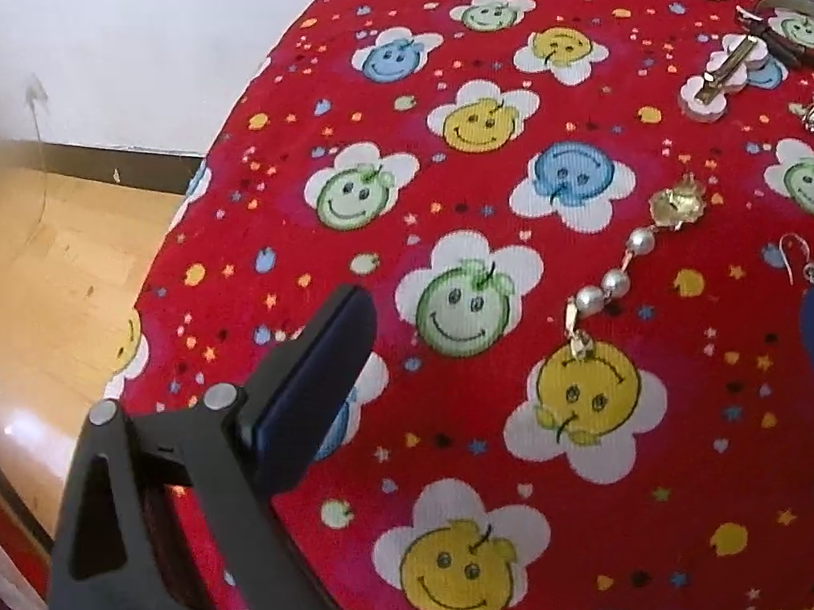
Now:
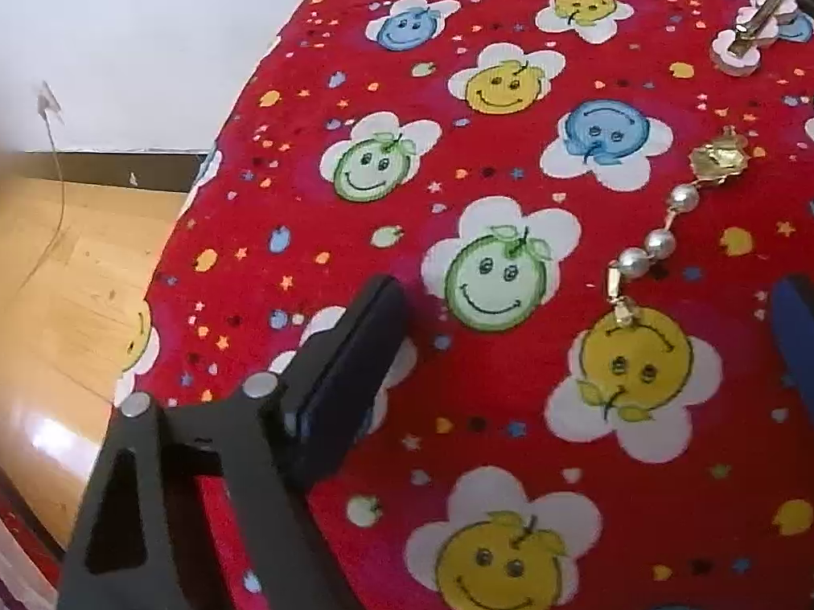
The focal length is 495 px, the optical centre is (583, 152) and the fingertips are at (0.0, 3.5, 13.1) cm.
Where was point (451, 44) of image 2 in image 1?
[433, 79]
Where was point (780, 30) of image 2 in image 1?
[749, 77]
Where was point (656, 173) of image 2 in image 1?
[617, 215]
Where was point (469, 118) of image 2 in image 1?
[446, 154]
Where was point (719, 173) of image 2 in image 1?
[676, 218]
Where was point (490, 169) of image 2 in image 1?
[463, 204]
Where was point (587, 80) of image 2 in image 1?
[559, 122]
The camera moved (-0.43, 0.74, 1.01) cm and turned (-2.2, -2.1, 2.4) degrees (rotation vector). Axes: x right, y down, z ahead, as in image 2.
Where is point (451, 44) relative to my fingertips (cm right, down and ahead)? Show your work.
In image 1: (433, 79)
Lens distortion: too large to triangulate
Depth ≈ 18.7 cm
Right of the camera ≈ -5.2 cm
Down from the camera ≈ -4.3 cm
From the fingertips = (right, down, depth) − fingertips = (-5.2, -4.3, 18.7) − (0.0, 3.5, 13.1) = (-5.2, -7.8, 5.6) cm
Is that point where the fingertips would close? no
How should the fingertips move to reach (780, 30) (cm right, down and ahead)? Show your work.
In image 1: (749, 77)
Lens distortion: too large to triangulate
Depth ≈ 19.8 cm
Right of the camera ≈ 8.5 cm
Down from the camera ≈ -5.3 cm
From the fingertips = (right, down, depth) − fingertips = (8.5, -5.3, 19.8) − (0.0, 3.5, 13.1) = (8.5, -8.8, 6.7) cm
Is that point where the fingertips would close? no
